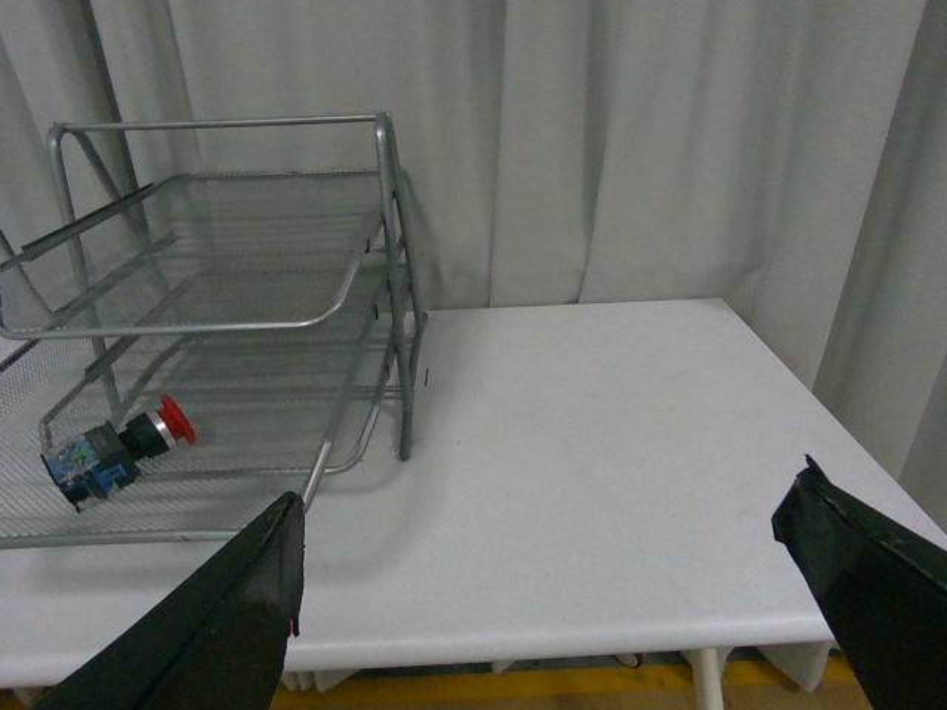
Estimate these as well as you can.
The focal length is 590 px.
teleop check: sideways distance from claw to the button @ (120, 441)?
22.5 cm to the left

Check the distance from my fingertips to the rack @ (392, 222).
43.2 cm

What is the depth gap between the gripper fingertips and the button @ (120, 441), along the approach direction only?
20.8 cm

